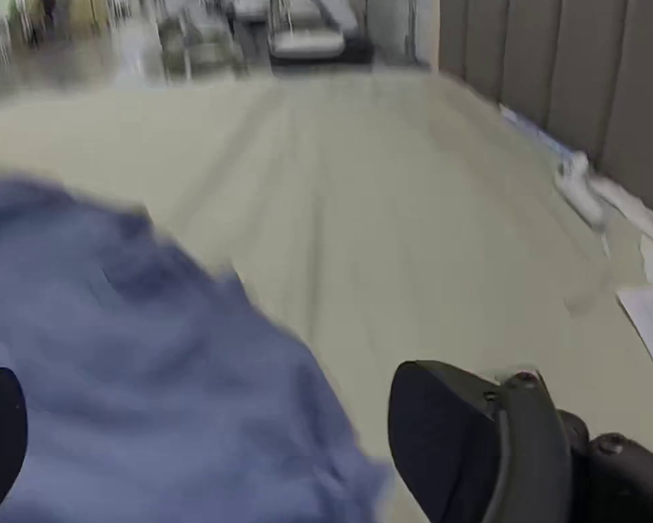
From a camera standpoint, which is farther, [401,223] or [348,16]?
[348,16]

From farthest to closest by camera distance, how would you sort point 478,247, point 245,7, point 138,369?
point 245,7, point 478,247, point 138,369

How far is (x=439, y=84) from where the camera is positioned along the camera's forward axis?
946 millimetres

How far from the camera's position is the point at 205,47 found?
51.07 inches

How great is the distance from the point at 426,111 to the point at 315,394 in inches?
26.65

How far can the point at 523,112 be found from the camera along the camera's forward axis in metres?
0.76

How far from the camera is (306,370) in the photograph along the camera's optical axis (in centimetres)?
29.0

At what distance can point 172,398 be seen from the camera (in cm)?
25.5

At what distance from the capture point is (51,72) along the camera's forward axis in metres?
3.15

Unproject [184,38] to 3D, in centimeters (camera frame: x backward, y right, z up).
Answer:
(-126.9, -52.4, 88.5)

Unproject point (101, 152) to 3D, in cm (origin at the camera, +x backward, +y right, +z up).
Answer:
(-54.4, -37.2, 17.9)

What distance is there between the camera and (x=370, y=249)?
0.42 metres

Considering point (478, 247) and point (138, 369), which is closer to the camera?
point (138, 369)

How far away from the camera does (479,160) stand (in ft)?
2.00

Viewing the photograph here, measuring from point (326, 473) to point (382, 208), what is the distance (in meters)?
0.33

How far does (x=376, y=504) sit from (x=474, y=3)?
1.02 metres

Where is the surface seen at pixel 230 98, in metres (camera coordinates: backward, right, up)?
(-0.790, -0.204, 0.365)

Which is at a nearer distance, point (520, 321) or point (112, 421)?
point (112, 421)

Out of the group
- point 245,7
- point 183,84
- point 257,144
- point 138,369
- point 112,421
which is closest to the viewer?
point 112,421

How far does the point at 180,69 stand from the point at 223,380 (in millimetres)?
1464

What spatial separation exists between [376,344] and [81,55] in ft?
17.76

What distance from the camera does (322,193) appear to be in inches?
19.56

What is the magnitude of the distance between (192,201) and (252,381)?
270mm
